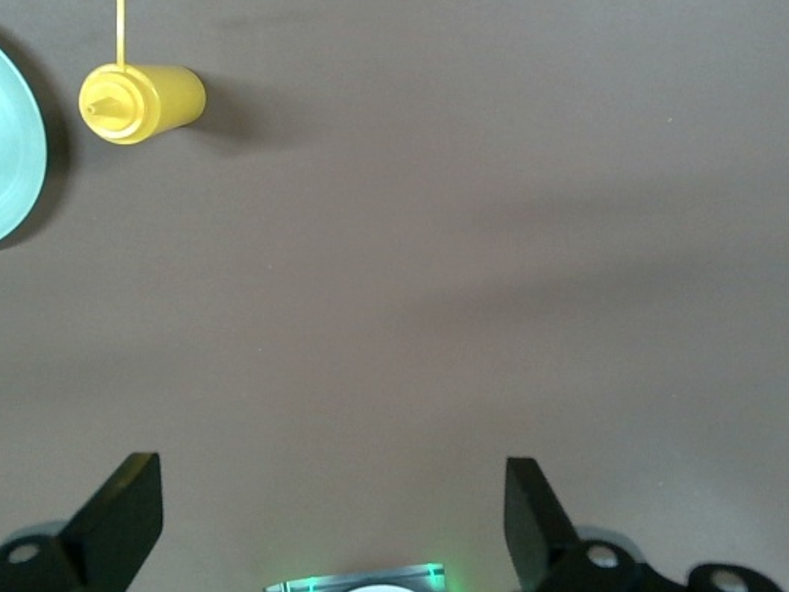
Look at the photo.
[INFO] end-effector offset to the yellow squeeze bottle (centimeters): left 13.4, up 12.8 and forward 19.8
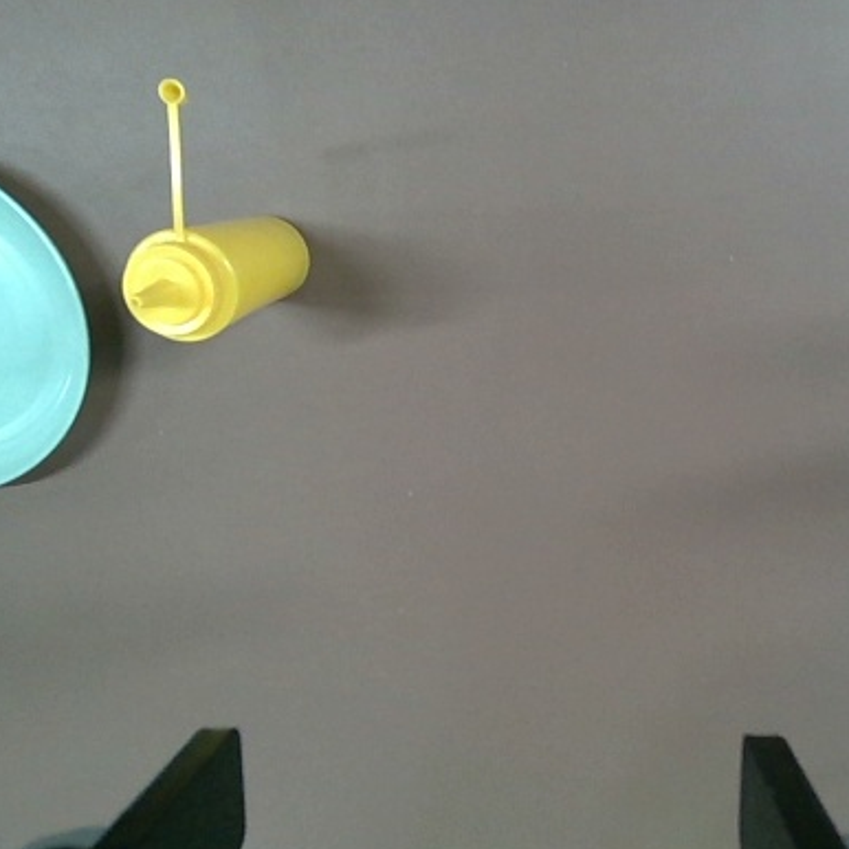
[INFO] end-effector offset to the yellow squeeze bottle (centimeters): left 13.6, up 10.7 and forward 20.7
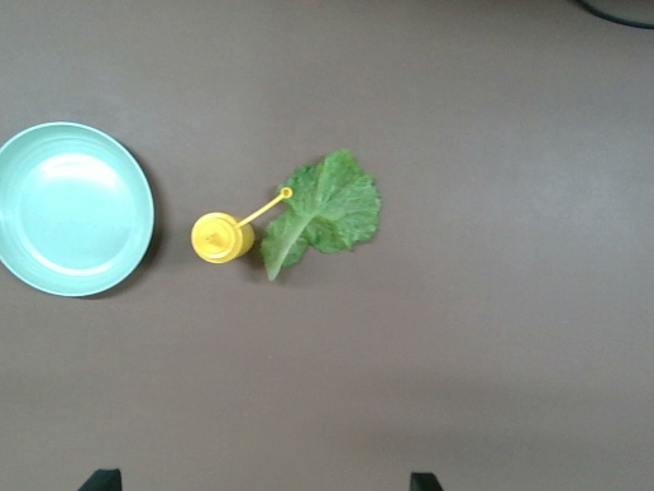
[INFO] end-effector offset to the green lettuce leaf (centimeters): right 4.6, up 11.7 and forward 42.9
